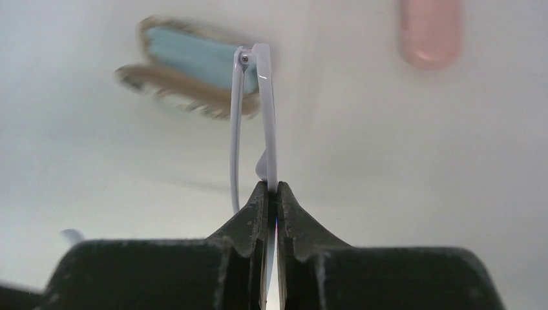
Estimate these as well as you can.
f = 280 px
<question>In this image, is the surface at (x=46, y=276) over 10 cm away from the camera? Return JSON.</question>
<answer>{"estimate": true}</answer>
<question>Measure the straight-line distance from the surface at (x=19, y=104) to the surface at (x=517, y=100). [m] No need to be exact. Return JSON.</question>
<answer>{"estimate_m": 0.61}</answer>
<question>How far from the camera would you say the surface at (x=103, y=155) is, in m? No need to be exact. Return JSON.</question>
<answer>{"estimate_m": 0.33}</answer>
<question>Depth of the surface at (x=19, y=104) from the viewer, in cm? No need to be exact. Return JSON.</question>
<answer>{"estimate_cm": 35}</answer>
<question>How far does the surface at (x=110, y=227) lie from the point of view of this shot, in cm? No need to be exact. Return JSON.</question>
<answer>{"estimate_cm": 31}</answer>
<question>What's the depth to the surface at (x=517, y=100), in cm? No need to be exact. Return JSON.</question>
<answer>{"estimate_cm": 32}</answer>
